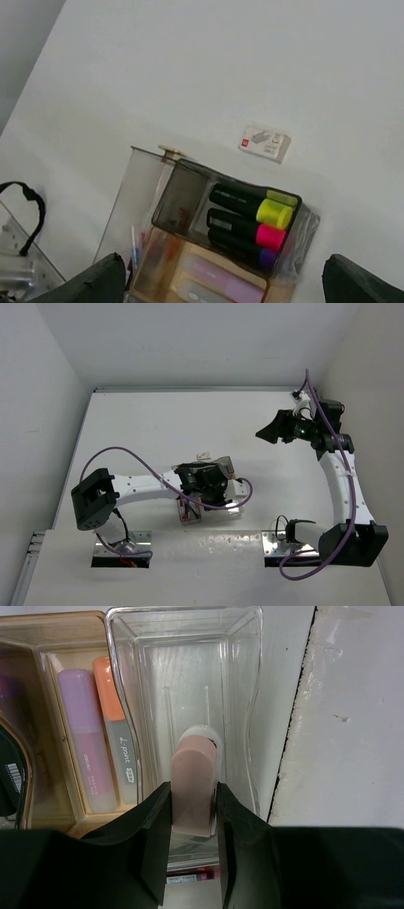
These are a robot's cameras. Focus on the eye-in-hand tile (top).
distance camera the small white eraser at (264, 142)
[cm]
Close to 45.6 cm.
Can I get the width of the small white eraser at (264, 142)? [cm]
3.1 cm or so.
